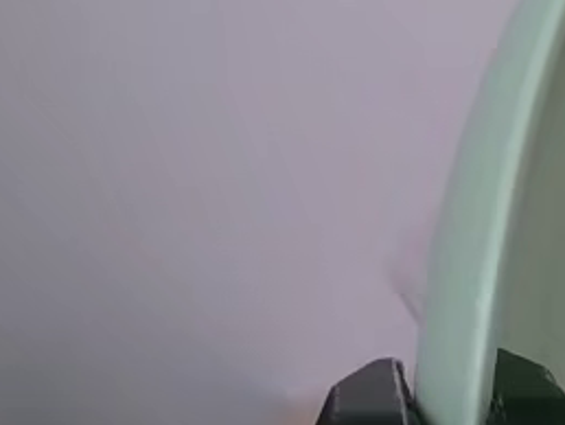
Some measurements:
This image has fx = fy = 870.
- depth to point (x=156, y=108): 86.7 centimeters
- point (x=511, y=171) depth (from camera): 7.8 centimeters
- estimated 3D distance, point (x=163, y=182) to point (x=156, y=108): 7.9 centimeters
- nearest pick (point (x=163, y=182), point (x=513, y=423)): Point (x=513, y=423)
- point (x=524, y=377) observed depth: 7.5 centimeters
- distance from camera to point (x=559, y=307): 11.3 centimeters
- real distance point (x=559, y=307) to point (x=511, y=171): 4.2 centimeters
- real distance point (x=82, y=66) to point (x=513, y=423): 87.4 centimeters
